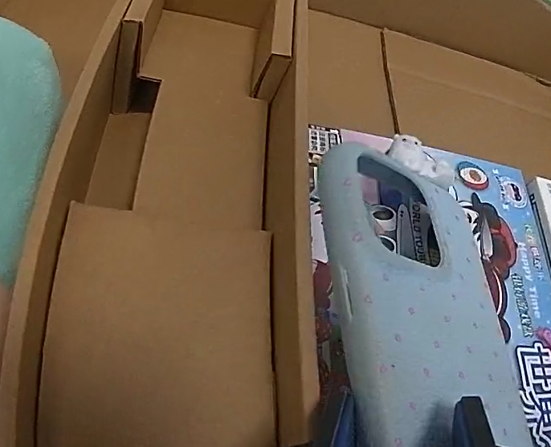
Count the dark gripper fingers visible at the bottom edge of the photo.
Two
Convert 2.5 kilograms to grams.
2,500 grams
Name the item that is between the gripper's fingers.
A light blue phone case
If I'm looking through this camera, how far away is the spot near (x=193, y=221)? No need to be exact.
17 centimetres
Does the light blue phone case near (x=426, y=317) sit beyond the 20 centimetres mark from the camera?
No
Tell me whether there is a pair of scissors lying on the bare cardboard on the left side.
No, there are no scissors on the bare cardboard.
